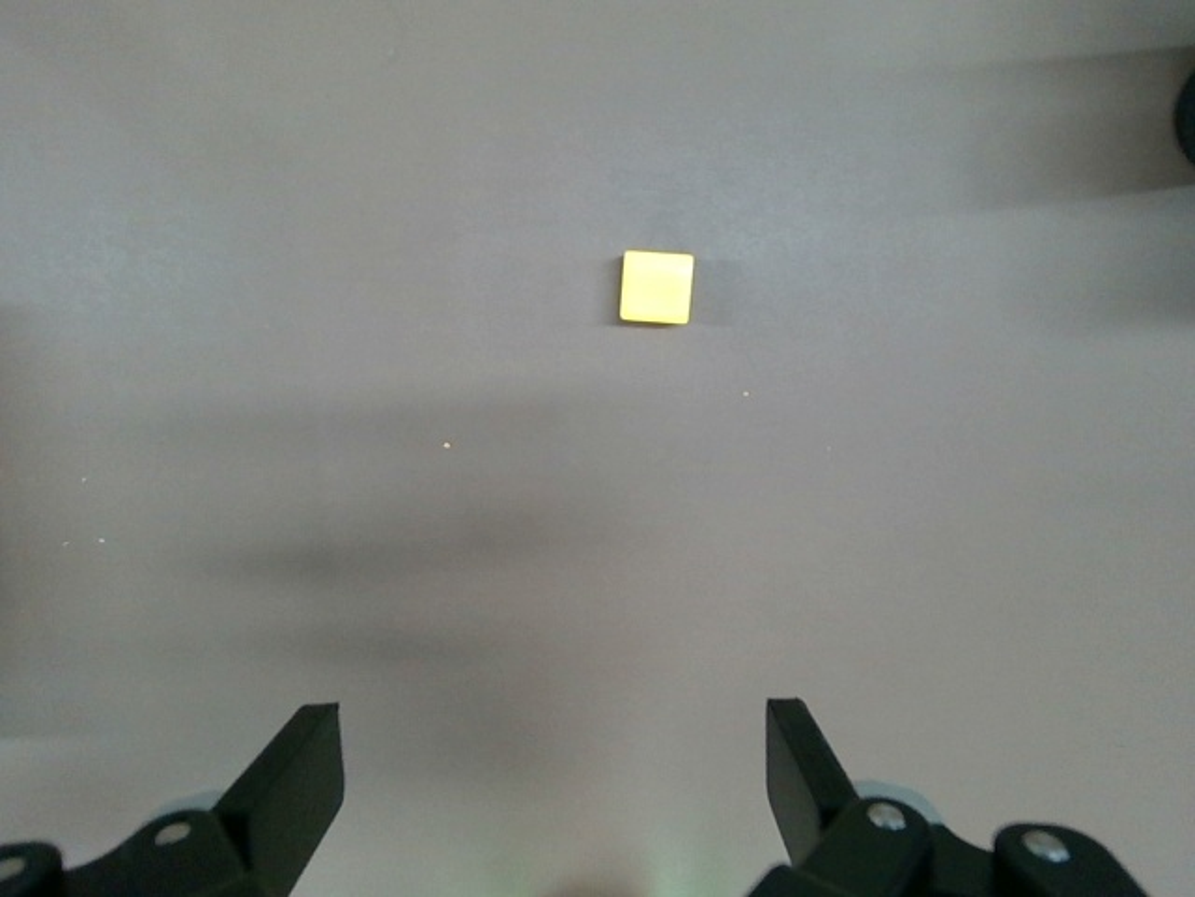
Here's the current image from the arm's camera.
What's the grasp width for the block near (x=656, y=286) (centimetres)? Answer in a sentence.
The block near (x=656, y=286) is roughly 5.4 cm across.

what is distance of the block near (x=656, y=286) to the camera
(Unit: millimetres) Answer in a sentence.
Along the camera's viewing axis, the block near (x=656, y=286) is 524 mm out.

